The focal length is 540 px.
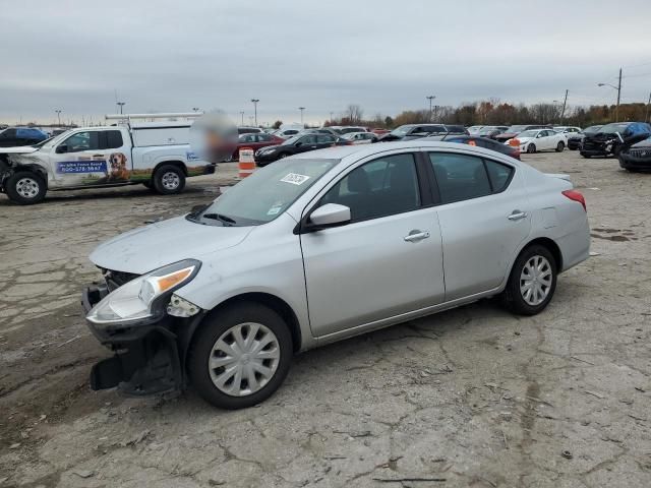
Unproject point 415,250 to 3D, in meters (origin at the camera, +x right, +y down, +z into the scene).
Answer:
(0.66, 0.05, 3.94)

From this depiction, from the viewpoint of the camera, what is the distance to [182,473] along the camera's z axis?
280 cm

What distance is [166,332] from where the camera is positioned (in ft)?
9.97

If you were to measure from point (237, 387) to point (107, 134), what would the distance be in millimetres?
12282

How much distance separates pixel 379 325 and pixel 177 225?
1.71 m

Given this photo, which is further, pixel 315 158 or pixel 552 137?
pixel 552 137

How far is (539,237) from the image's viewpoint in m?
4.65

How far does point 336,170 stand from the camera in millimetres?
3877

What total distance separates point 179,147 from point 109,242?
1107 centimetres

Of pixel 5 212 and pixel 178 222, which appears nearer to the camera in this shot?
pixel 178 222

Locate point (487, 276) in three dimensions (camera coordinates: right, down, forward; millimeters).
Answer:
(1327, 262, 4395)

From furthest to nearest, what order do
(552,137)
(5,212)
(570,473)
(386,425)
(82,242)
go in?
(552,137) → (5,212) → (82,242) → (386,425) → (570,473)

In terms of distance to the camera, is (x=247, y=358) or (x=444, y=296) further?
(x=444, y=296)

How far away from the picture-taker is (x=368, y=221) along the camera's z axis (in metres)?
3.85

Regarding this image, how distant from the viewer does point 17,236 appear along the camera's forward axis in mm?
9273

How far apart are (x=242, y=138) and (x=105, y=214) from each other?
15428mm

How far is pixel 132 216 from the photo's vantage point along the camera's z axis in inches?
446

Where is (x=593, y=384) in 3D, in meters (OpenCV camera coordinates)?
(1.76, 0.93, 3.54)

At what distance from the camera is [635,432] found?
299 cm

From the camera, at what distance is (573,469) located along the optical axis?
8.87 feet

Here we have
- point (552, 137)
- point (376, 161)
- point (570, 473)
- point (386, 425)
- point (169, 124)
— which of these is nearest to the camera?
point (570, 473)

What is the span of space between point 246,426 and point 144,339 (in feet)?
2.60

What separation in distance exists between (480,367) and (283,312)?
1489 mm
